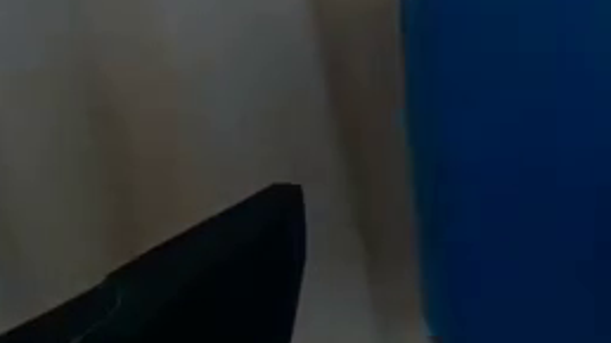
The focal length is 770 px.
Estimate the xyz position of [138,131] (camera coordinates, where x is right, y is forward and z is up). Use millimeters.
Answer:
(-25, 125, 7)

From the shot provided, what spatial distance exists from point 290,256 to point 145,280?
2.6cm

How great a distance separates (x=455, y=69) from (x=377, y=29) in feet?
0.112

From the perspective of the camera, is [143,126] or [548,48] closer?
[548,48]

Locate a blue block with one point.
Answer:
[531,188]

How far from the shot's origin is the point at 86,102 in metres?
0.124

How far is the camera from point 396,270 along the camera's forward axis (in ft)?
0.418

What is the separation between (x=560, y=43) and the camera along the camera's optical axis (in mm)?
87

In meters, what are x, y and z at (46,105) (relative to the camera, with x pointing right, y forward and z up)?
(-0.038, 0.124, 0.010)

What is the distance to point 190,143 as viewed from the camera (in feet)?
0.409

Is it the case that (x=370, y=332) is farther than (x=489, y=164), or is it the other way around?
(x=370, y=332)

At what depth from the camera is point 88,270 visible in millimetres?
129

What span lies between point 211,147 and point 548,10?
5.9cm

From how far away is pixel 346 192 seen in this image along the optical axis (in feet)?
0.411

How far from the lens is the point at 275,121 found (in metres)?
0.124

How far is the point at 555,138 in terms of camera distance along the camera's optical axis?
0.291ft

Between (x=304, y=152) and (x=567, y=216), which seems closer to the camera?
(x=567, y=216)
